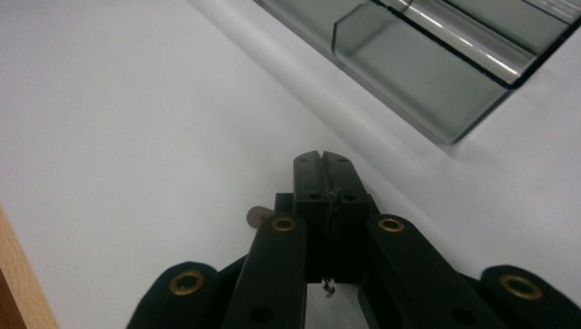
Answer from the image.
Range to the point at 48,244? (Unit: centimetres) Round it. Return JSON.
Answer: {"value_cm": 11}
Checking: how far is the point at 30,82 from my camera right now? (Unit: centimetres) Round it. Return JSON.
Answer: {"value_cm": 14}
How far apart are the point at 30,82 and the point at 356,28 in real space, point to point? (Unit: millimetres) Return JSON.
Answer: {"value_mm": 160}
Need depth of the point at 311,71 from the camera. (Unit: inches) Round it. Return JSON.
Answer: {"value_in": 5}
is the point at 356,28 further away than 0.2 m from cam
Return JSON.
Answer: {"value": false}
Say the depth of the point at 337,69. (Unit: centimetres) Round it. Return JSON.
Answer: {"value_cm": 14}
